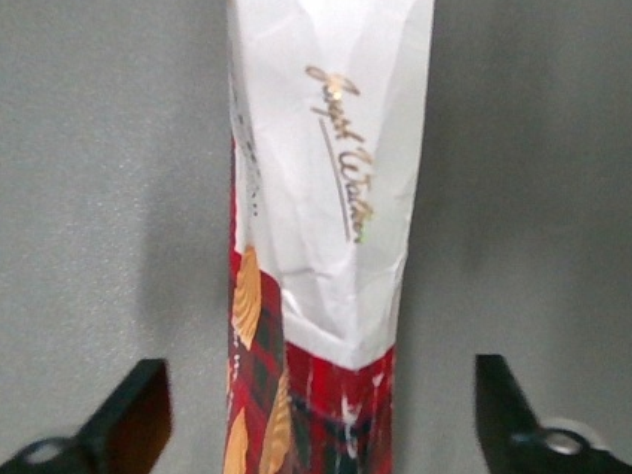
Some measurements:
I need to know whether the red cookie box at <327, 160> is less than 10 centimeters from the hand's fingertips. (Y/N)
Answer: Y
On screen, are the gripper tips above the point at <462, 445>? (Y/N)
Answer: Y
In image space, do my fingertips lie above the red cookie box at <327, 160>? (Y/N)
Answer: N
